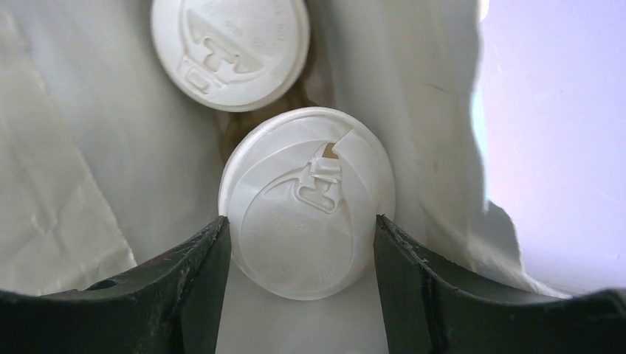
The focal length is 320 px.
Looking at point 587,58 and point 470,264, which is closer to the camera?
point 470,264

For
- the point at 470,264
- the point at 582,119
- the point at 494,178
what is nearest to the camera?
the point at 470,264

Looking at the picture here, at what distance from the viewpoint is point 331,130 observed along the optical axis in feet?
0.48

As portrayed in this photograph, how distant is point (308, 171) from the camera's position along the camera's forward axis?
0.486 ft

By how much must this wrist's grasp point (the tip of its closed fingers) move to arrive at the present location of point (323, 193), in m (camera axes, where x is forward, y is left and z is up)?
(0.000, -0.009, 0.014)

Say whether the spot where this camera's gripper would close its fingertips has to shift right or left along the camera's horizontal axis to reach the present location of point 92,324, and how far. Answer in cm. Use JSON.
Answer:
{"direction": "left", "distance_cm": 3.0}

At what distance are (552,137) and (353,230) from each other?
21.03 inches

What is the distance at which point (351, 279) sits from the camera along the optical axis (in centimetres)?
15.1

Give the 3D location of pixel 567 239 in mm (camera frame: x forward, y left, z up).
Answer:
(589, -474, -112)

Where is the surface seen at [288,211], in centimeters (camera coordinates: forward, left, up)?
(15.0, 1.2, -1.5)

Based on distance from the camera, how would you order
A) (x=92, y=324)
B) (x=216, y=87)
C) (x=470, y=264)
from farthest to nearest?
(x=216, y=87) > (x=470, y=264) > (x=92, y=324)

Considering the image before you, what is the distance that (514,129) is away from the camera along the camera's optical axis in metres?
0.56

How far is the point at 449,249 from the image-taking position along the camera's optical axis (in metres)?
0.14

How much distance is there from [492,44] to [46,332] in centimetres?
61.6

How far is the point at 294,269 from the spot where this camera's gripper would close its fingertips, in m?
0.02

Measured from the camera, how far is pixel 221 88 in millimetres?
185

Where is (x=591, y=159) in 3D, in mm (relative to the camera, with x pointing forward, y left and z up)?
(497, -439, 31)

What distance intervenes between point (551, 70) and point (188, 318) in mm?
587

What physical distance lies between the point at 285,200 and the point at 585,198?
608 millimetres

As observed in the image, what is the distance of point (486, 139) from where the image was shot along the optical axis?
0.60 meters

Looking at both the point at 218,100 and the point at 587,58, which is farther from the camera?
the point at 587,58

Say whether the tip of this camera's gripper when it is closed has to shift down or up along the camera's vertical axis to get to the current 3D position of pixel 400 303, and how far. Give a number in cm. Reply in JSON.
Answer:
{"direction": "down", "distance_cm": 2.0}

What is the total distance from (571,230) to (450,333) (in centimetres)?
67.6

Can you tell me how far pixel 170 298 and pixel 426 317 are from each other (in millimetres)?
64

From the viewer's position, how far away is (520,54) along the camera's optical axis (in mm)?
491

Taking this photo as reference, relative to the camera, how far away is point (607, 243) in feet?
1.79

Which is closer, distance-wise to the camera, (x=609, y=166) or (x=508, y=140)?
(x=609, y=166)
